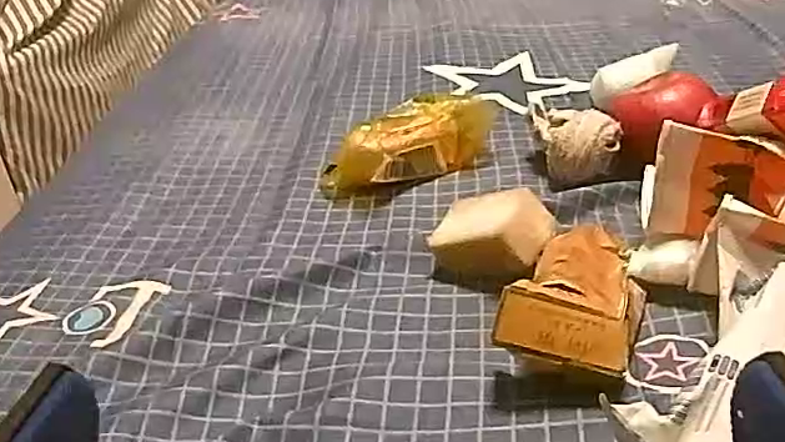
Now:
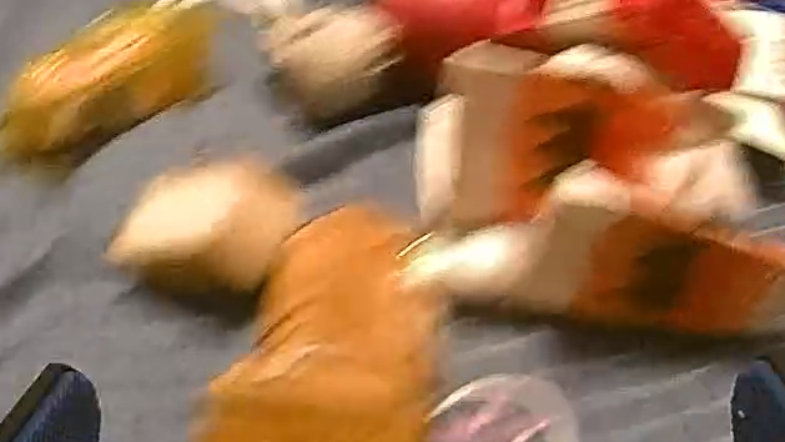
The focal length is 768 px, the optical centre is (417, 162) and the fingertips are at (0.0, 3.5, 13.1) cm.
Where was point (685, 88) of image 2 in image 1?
out of view
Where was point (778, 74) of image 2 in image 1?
out of view
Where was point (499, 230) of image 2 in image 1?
[681, 242]
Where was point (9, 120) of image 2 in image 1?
[334, 167]
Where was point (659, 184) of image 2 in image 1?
out of view
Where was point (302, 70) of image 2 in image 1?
[554, 149]
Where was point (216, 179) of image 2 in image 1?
[504, 197]
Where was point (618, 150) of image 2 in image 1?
[764, 193]
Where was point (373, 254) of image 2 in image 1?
[604, 248]
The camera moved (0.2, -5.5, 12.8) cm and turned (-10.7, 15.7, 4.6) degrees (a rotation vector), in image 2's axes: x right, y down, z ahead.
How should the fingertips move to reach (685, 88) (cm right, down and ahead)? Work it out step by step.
In image 1: out of view, so can't triangulate
Depth ~ 26.6 cm
Right of the camera ~ 9.7 cm
Down from the camera ~ -2.7 cm
Offset = (right, down, depth) - fingertips = (9.7, -2.7, 26.6) - (0.0, 3.5, 13.1) = (9.7, -6.2, 13.5) cm
Is that point where the fingertips would close? no
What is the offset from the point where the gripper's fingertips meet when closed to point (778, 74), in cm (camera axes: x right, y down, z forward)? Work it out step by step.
In image 1: out of view, so can't triangulate
Depth ~ 30.9 cm
Right of the camera ~ 15.8 cm
Down from the camera ~ -3.9 cm
Offset = (right, down, depth) - fingertips = (15.8, -3.9, 30.9) - (0.0, 3.5, 13.1) = (15.8, -7.4, 17.8) cm
Is that point where the fingertips would close? no
